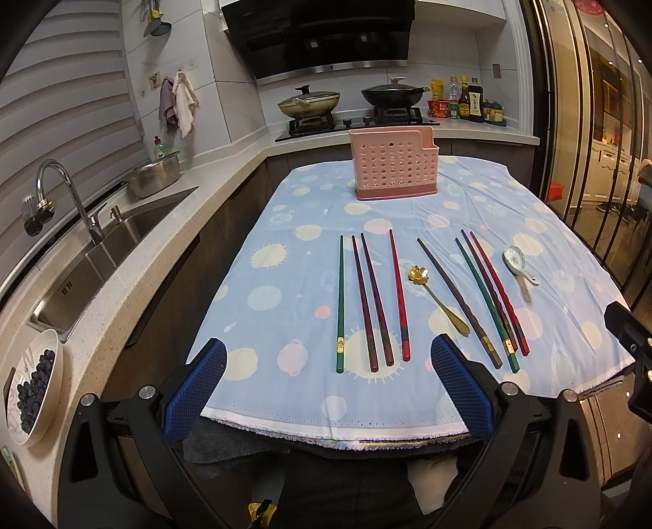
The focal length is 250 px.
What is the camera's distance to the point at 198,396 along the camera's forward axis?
7.7cm

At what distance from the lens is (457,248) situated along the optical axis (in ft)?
1.15

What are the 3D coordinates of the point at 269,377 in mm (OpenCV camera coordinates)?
(-59, 116, 236)

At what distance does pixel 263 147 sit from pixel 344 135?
0.34 metres

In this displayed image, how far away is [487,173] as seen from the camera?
1.927ft

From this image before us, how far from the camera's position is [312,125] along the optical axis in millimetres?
1120

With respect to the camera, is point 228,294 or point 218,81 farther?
point 218,81

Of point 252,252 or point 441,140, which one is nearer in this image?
point 252,252

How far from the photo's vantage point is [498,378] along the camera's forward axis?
0.18 meters

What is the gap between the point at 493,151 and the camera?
0.88 meters

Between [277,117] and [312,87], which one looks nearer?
[312,87]

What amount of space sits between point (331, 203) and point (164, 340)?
426 mm

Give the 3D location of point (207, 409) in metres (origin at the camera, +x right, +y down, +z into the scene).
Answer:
(-0.125, 0.152, 0.209)

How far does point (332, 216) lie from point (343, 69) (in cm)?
125.2

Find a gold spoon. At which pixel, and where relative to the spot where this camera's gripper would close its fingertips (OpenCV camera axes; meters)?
(437, 299), offset (0.136, 0.008, 0.152)

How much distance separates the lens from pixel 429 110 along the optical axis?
3.852ft

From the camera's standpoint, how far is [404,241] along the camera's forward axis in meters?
0.38

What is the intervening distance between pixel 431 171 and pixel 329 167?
1.081ft
